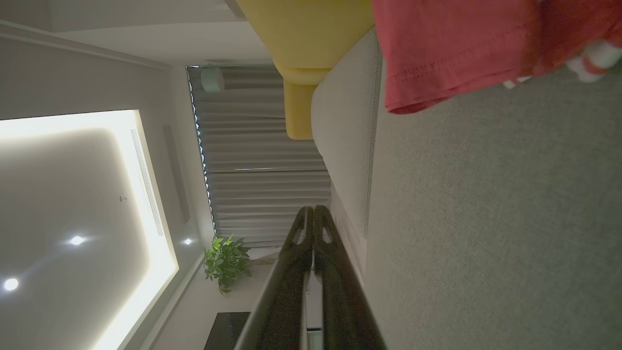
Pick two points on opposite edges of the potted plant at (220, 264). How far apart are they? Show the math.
Actual size ≈ 57.9 cm
Endpoints: (204, 265), (246, 263)
Apparent size = √((246 − 204)² + (265 − 263)²) = 42 px
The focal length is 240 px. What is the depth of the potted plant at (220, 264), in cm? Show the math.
Distance = focal length × actual size ÷ apparent size = 240 × 57.9 ÷ 42 = 330.9 cm
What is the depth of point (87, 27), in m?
1.463
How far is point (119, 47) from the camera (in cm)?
203.6
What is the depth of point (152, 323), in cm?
280.7
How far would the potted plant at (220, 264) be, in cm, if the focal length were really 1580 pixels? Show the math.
Distance = focal length × actual size ÷ apparent size = 1580 × 57.9 ÷ 42 = 2178.1 cm
